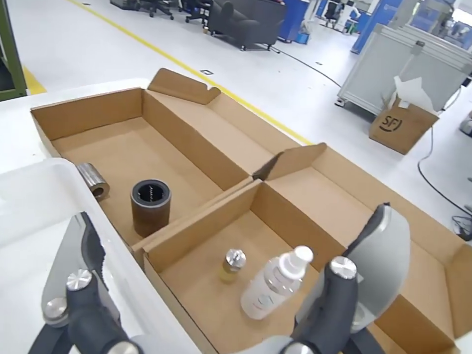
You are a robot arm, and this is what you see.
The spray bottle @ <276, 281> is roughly 4 cm across.
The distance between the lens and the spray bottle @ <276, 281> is 23 cm.
